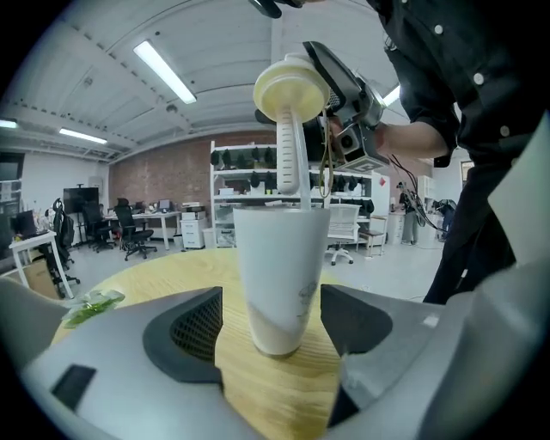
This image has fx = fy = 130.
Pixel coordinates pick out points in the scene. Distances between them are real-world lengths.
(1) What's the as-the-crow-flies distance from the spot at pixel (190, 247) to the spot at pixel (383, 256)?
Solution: The distance is about 3.85 meters.
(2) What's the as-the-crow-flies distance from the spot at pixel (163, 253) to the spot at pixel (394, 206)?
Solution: The distance is about 5.44 meters.
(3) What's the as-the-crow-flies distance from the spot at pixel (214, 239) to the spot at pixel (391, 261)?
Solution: The distance is about 3.26 meters.
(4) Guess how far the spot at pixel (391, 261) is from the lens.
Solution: Around 1.80 meters.
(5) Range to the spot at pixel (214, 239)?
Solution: 2.30 meters, roughly.
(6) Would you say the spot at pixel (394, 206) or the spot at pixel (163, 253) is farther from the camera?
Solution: The spot at pixel (394, 206), I'd say.
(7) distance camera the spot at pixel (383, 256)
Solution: The camera is 1.99 meters from the spot at pixel (383, 256).
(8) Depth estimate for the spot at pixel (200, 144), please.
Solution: Depth: 2.64 meters.
